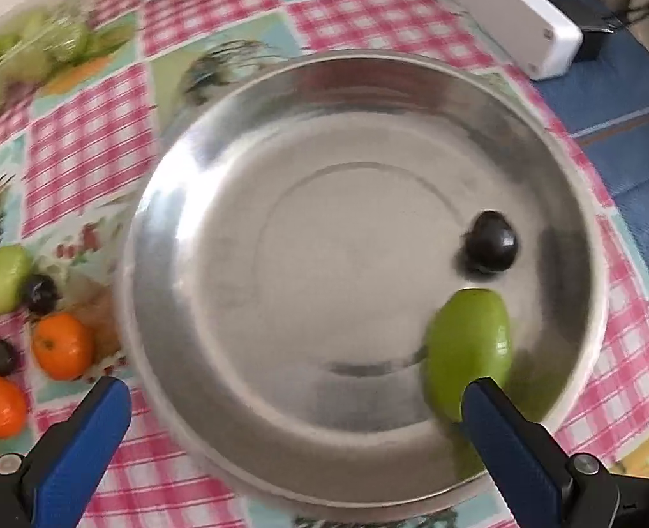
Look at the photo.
- Give me the direct distance from the white box at <519, 15> to the point at <7, 8>.
[A] 110.5 centimeters
[B] 223.2 centimeters
[C] 54.7 centimeters
- C
- Find the depth of the white box at <519, 15>.
[A] 13.9 centimeters
[B] 21.0 centimeters
- B
- In terms of distance from the camera, by what margin does the round metal plate at <232, 188> exceed the green apple at <469, 348>?
[A] 3.6 centimeters
[B] 24.7 centimeters
[C] 13.0 centimeters
[D] 6.9 centimeters
- D
- What's farther from the viewpoint: the point at <279, 159> or the dark plum at <491, 242>?
[A] the point at <279, 159>
[B] the dark plum at <491, 242>
- A
